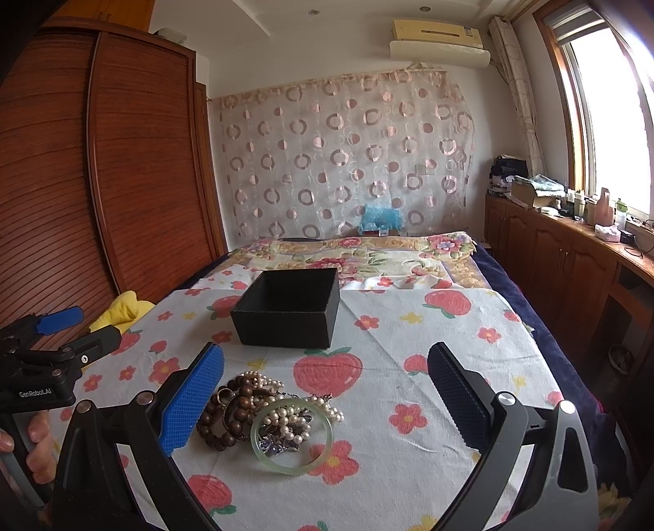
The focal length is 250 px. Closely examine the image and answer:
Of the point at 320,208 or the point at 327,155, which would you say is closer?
the point at 327,155

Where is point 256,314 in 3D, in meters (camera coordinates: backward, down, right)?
(-0.302, 0.049, -0.086)

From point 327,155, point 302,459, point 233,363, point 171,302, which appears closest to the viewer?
point 302,459

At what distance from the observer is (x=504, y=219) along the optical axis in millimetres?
1566

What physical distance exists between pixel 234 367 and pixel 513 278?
1.910 meters

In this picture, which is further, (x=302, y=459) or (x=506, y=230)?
(x=506, y=230)

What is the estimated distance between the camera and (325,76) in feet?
5.494

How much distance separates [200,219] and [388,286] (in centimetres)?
108.3

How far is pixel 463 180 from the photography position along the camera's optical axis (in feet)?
5.944

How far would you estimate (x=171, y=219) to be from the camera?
106.2cm

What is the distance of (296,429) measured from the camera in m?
0.193

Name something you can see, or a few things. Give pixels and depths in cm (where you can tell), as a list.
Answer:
- flowered bed (360, 253): 136.0 cm
- pale green bangle (291, 435)

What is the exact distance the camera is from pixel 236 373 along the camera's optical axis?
28.0 centimetres

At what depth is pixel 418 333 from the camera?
314 mm

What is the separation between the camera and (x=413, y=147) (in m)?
1.808

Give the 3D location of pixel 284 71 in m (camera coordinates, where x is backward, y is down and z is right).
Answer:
(-1.691, -1.829, -0.370)

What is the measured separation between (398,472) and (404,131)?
85.93 inches

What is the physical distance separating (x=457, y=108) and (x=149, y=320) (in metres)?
2.389
